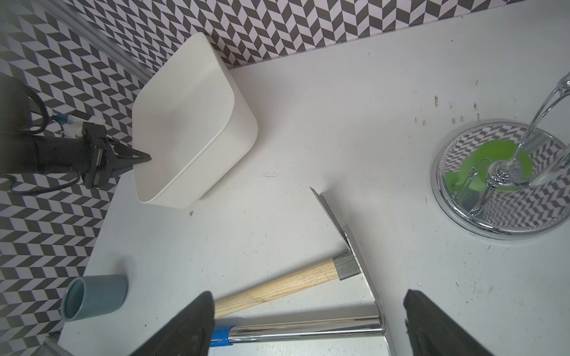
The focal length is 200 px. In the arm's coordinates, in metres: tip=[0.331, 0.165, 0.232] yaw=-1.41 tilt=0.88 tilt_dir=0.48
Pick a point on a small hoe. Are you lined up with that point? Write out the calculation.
Small hoe: pixel (277, 285)
Where the gripper would land if lowered vertically: (346, 275)
Gap right in the image ~ -0.105 m
Gap up in the image ~ -0.017 m
Image right, in the arm's axes = (cos(yaw), sin(yaw)) = (cos(-1.41), sin(-1.41)) = (0.160, -0.987)
Image up, in the arm's axes = (-sin(yaw), cos(yaw)) = (0.987, 0.160)
Move = gap right * image right + gap up * image up = -0.105 * (0.160, -0.987) + (-0.017) * (0.987, 0.160) = (-0.034, 0.101) m
Goal = tip + move = (0.331, 0.165) + (-0.034, 0.101) = (0.297, 0.266) m
Length of the move = sqrt((-0.034)**2 + 0.101**2) = 0.107 m
Lined up (within 0.02 m)? 0.107 >= 0.02, so no
